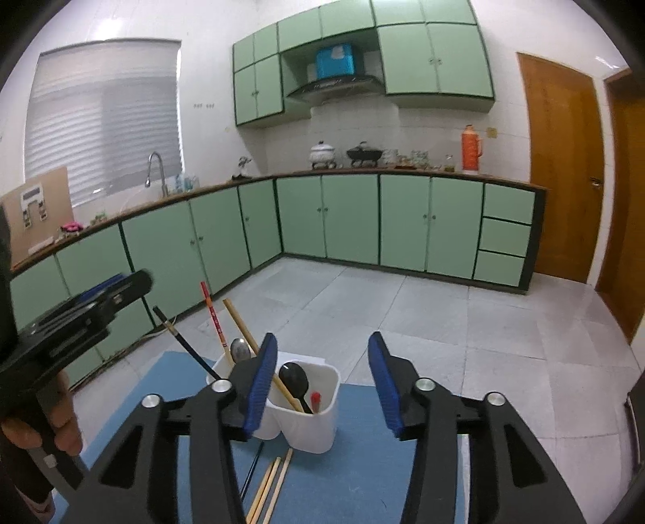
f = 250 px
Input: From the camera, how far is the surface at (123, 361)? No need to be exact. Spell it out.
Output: one thousand fifty-four millimetres
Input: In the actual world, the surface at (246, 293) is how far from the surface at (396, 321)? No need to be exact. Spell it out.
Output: one thousand fifty-seven millimetres
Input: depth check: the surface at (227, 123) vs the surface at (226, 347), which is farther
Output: the surface at (227, 123)
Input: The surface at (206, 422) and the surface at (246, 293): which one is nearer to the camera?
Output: the surface at (206, 422)
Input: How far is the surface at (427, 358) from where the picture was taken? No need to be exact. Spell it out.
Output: one thousand forty-two millimetres
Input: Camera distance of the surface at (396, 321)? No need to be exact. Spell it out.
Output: one thousand three hundred twenty-four millimetres
